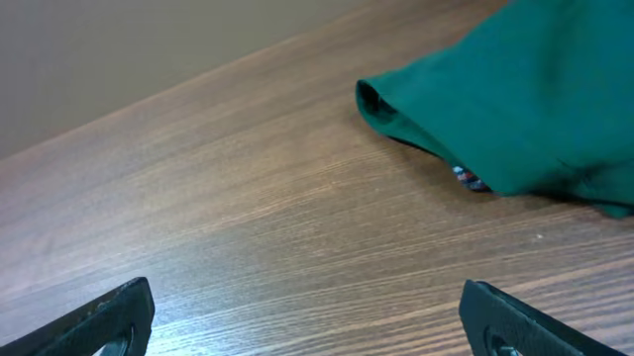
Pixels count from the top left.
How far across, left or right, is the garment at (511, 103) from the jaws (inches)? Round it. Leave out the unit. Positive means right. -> 5
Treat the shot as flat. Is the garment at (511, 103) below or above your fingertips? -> above
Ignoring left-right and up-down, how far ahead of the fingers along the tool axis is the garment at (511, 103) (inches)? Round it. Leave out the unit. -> 6
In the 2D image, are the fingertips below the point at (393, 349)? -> no
